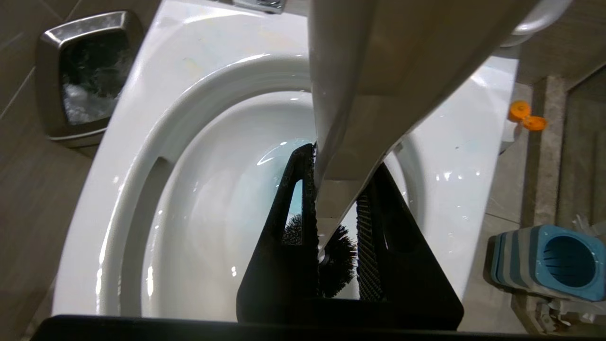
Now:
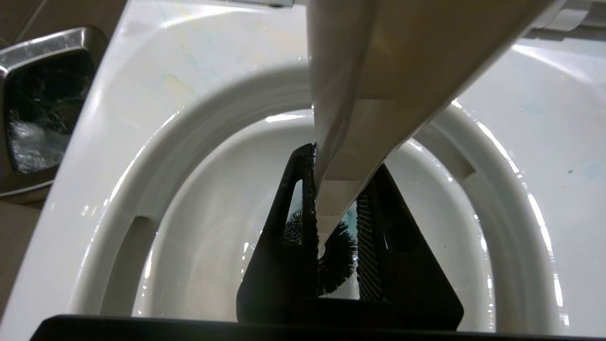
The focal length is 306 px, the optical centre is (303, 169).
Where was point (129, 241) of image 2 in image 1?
[153, 173]
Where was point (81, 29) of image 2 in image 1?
[122, 12]
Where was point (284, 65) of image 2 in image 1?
[270, 57]
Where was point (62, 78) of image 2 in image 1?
[102, 51]
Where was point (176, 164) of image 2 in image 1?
[189, 123]
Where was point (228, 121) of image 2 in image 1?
[229, 96]
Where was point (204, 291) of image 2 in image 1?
[202, 221]
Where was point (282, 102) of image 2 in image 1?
[270, 84]
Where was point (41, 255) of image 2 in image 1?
[98, 173]
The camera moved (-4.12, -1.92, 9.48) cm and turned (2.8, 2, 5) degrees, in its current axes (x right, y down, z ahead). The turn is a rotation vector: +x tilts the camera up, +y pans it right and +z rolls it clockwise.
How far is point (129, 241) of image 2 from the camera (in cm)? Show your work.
In image 1: (153, 173)
Lens distortion: small
With the camera's turn undone = (153, 173) rotated by (-2.8, -2, -5) degrees = (141, 202)
Disparity in y = 202 - 241 = -39 px
Pixels from centre = 202 - 169 = 33 px
Depth = (focal length * move down - pixels from centre * move ahead) / disparity = (306 * (-1.92) - 33 * 9.48) / (-39) = (-587.52 - 312.84) / (-39) = -900.36 / (-39) = 23.1 cm
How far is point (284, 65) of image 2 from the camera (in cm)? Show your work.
In image 1: (270, 57)
Lens distortion: small
With the camera's turn undone = (270, 57) rotated by (-2.8, -2, -5) degrees = (251, 77)
Disparity in x = 251 - 284 = -33 px
Pixels from centre = 251 - 303 = -52 px
Depth = (focal length * move right - pixels from centre * move ahead) / disparity = (306 * (-4.12) - (-52) * 9.48) / (-33) = (-1260.72 - (-492.96)) / (-33) = -767.76 / (-33) = 23.3 cm
